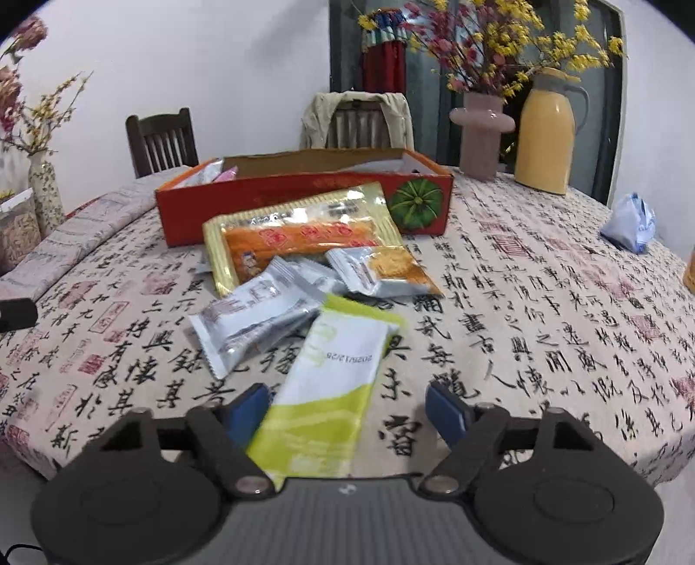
### Looking at this photo, is the surface at (424, 448) or the surface at (276, 93) farther from where the picture was taken?
surface at (276, 93)

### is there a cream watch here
Nope.

### What's the range from the camera to the open red cardboard box seen at (282, 196)? In metres, please. Number only.
0.306

### What's the range from the camera to the gold-and-orange snack packet seen at (304, 235)? In metres, please. Number only.
0.268

### Which sits in front relative to the camera, the surface at (560, 414) or the surface at (453, 276)?
surface at (560, 414)

### Identify whichever of the yellow thermos jug seen at (550, 131) and the surface at (410, 238) lies farther from the camera.
yellow thermos jug seen at (550, 131)

